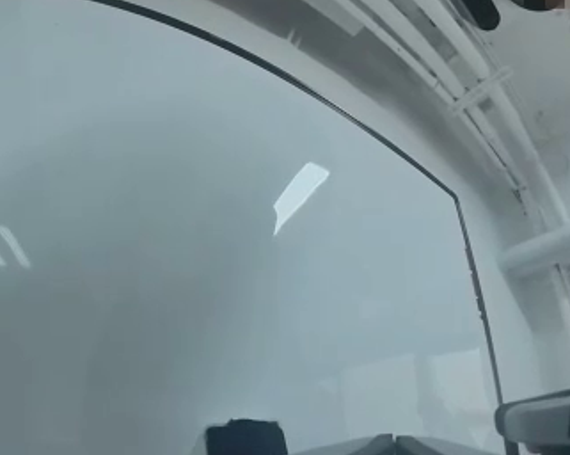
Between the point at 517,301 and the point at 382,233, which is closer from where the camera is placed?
the point at 382,233

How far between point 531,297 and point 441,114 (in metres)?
1.689

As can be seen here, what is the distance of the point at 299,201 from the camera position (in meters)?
0.335

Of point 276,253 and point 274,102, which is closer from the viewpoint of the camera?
point 276,253

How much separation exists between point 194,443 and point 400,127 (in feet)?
5.324

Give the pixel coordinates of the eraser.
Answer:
(244, 445)

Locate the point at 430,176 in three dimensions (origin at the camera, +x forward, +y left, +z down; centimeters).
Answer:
(56.5, -31.9, -13.3)

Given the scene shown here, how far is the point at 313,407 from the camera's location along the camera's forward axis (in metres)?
0.212

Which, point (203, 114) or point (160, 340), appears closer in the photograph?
point (160, 340)

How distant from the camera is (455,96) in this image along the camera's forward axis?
133.2 centimetres

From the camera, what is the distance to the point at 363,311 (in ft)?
0.966

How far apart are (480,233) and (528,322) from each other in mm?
860

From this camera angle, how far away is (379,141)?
20.00 inches

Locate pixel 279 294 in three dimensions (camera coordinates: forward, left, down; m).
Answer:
(0.262, 0.007, 0.063)

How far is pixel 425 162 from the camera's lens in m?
1.397

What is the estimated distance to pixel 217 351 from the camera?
21.2 cm

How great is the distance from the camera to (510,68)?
1098 mm

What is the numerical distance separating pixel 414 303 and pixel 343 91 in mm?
1188
